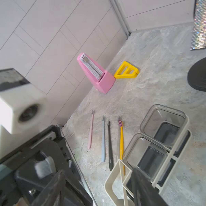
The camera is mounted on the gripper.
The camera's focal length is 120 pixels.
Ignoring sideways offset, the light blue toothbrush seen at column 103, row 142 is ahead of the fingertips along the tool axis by 30.0 centimeters.
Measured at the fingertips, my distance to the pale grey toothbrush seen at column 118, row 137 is 35.3 centimeters.
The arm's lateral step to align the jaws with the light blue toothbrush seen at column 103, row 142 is 1.6 centimeters to the right.
